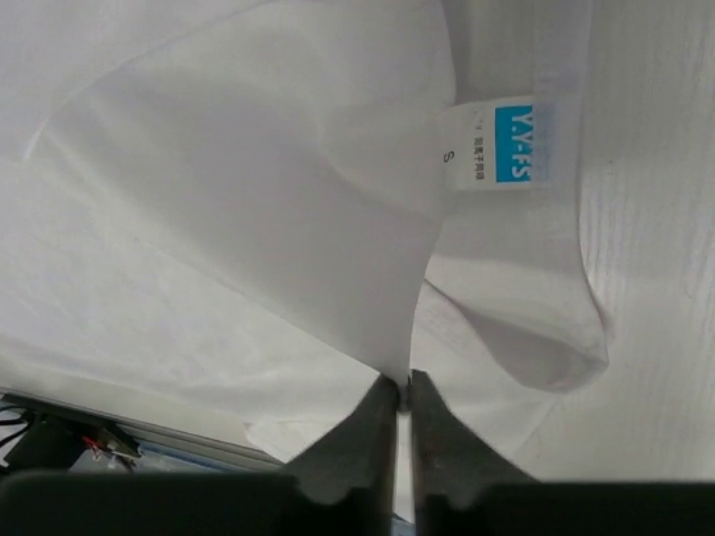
From where the picture was taken, the size label near <493, 138> is about 15 centimeters away.
In reality, the size label near <493, 138> is 3 centimeters wide.
